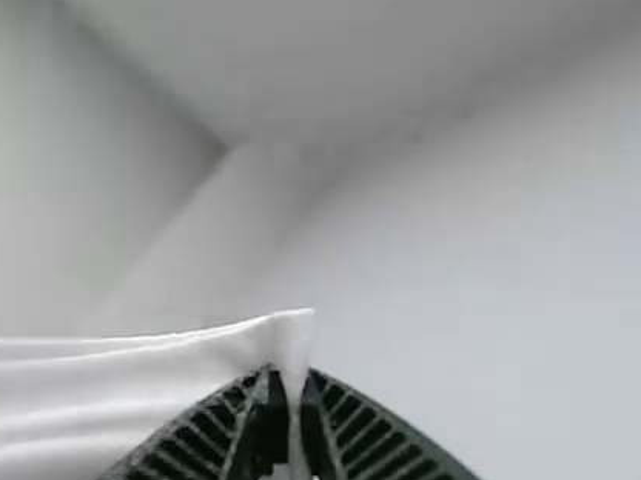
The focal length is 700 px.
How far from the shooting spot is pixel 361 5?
2.388 ft

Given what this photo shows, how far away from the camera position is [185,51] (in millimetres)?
895

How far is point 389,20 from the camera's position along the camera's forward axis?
72.9cm

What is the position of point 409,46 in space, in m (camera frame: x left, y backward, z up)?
(-0.094, -0.744, 0.204)

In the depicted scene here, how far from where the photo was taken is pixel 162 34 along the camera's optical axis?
88.9cm

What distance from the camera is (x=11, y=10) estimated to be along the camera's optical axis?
2.929 feet

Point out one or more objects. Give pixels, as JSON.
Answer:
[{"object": "white shirt", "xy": [40, 420]}]

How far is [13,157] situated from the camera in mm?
867

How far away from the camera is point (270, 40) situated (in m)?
0.82

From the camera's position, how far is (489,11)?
669 millimetres

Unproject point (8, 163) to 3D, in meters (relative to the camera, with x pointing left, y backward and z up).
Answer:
(0.377, -0.864, 0.092)
